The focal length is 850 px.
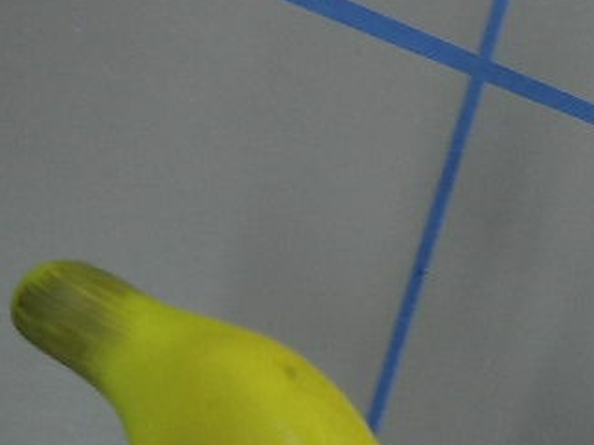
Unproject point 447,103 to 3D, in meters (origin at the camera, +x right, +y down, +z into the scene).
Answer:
(0.072, -0.057, 0.410)

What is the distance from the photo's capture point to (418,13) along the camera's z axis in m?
0.383

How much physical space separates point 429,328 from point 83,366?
1.051 ft

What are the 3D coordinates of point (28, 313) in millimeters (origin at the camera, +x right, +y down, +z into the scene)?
(-50, 17, 157)

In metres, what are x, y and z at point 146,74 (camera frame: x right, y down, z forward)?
(-0.057, -0.056, 0.318)

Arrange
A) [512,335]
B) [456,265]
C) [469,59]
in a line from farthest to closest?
[512,335] > [456,265] > [469,59]

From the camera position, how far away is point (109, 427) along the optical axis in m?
0.356

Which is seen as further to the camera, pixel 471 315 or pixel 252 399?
pixel 471 315

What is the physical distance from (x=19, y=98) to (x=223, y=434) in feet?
0.658

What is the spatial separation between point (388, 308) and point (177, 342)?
29.4 centimetres

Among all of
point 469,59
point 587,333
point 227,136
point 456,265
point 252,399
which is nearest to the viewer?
point 252,399

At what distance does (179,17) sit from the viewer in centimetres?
31.9

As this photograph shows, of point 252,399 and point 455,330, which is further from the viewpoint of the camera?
point 455,330

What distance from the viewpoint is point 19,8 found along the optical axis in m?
0.285

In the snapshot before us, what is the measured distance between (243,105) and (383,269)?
0.394 feet

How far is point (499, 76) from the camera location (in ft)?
1.392

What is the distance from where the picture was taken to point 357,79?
0.375m

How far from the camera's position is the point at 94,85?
0.308 meters

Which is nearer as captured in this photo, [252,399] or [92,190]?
[252,399]

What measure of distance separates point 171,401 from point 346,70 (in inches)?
10.06

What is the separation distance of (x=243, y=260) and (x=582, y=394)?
288mm

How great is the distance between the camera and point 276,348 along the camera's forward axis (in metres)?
0.144

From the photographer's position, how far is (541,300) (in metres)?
0.499
